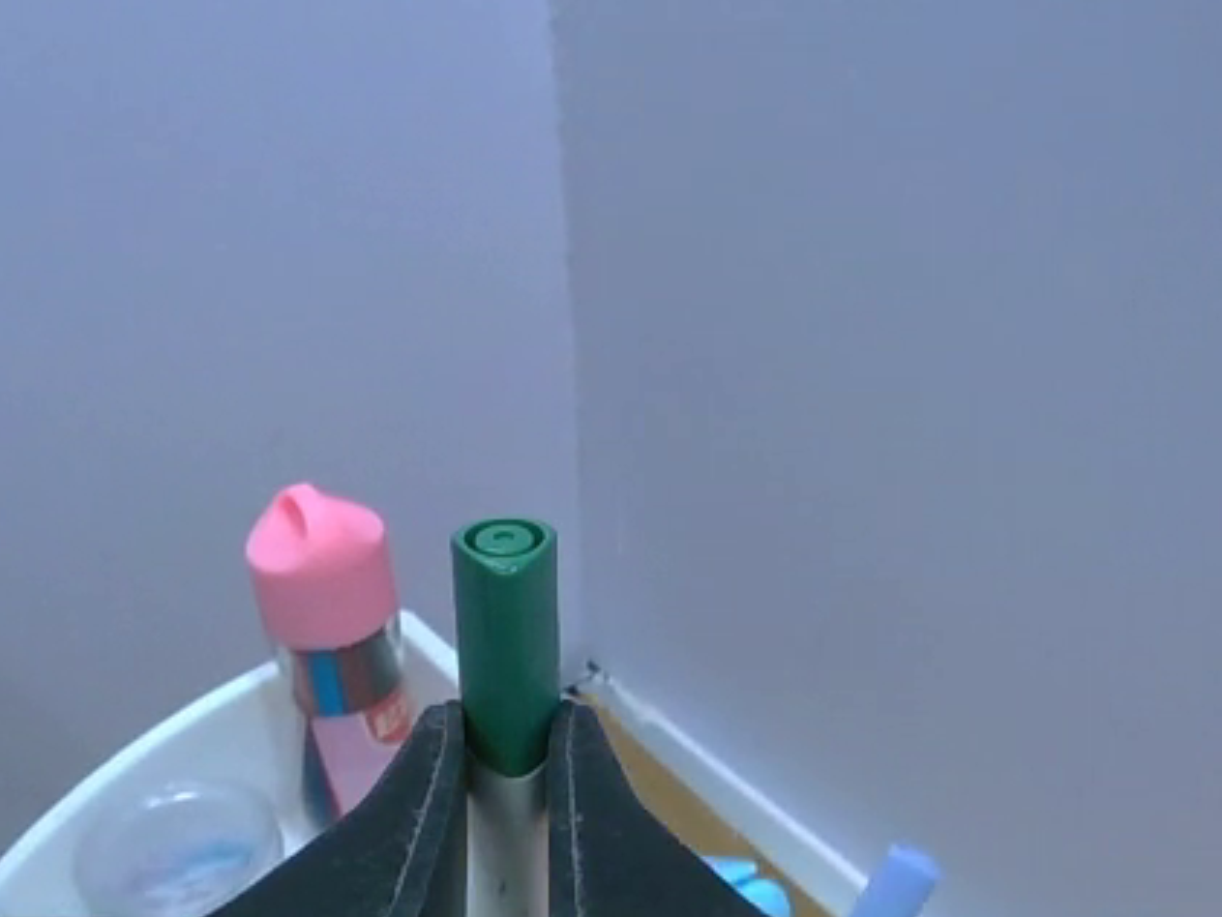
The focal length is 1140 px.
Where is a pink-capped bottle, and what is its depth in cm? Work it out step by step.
Pixel: (323, 576)
Endpoints: (280, 662), (398, 634)
Span in pixels = √((398 - 280)² + (662 - 634)²) = 121 px
Physical span ≈ 3.7 cm
Depth = focal length · physical span / span in pixels = 1140 · 3.7 / 121 = 34.9 cm
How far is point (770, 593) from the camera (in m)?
0.637
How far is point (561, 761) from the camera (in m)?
0.121
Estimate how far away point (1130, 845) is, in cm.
48.6
